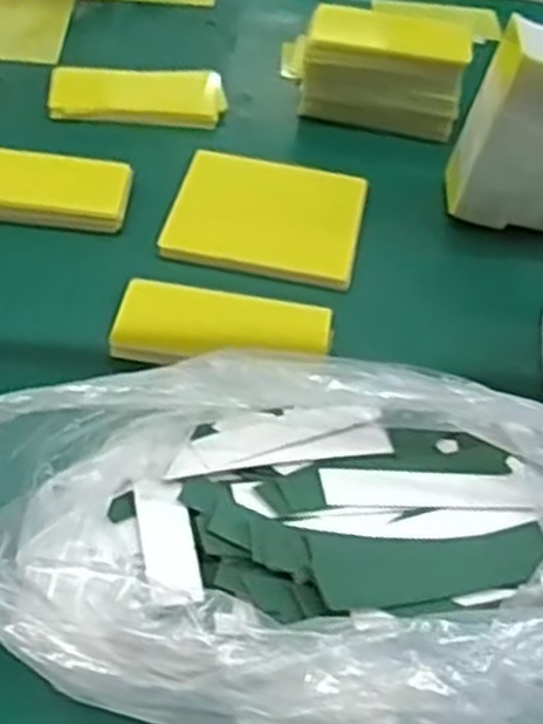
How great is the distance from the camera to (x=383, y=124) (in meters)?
0.860

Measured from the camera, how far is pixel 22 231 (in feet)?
2.344

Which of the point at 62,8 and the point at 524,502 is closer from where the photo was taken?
the point at 524,502

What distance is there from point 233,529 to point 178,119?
478 millimetres

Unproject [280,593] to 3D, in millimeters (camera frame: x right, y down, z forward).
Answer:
(4, 112, 454)

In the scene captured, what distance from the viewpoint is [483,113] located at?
2.410 feet

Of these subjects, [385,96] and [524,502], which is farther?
[385,96]

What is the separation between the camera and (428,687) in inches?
16.00

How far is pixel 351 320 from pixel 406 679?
32.1 cm

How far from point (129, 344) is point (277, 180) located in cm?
22.4

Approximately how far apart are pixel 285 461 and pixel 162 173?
0.339 meters

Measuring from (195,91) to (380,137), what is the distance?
17.4 centimetres

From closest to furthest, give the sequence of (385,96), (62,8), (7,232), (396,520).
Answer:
1. (396,520)
2. (7,232)
3. (385,96)
4. (62,8)

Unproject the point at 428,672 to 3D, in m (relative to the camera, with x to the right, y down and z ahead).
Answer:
(0.068, 0.134, 0.406)

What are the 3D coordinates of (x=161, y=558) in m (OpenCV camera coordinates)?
(-0.054, 0.097, 0.465)

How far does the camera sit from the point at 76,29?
0.966m

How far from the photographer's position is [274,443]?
53.2 centimetres

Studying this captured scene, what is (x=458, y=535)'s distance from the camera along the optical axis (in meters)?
0.516

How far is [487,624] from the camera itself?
414 mm

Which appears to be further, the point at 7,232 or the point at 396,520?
the point at 7,232

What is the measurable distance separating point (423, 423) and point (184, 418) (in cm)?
14.0

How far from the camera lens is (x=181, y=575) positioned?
0.458m

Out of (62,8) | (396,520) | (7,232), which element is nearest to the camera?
(396,520)
